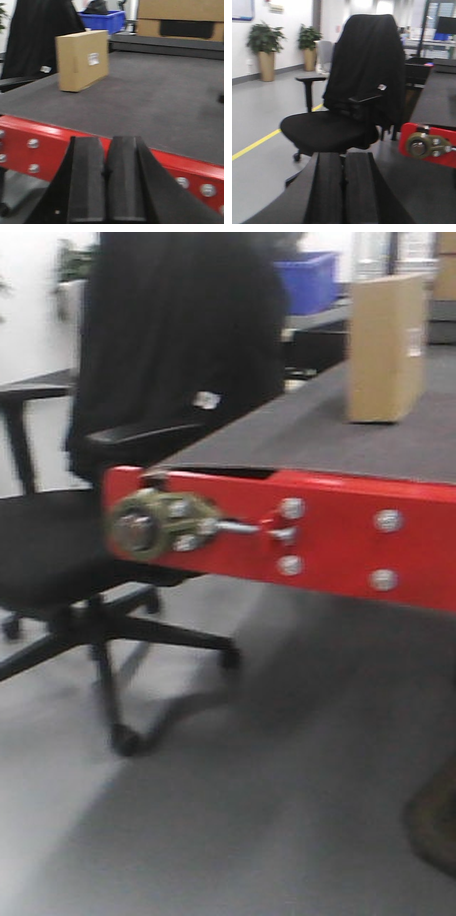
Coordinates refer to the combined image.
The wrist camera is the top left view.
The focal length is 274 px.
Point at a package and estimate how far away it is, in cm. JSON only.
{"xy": [82, 60], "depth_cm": 78.0}
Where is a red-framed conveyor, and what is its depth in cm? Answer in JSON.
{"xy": [101, 116], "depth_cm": 60.5}
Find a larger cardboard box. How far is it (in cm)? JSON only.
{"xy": [191, 13], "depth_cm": 132.5}
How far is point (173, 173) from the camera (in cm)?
41.0
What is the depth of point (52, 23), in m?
1.47
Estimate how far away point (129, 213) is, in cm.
8.1
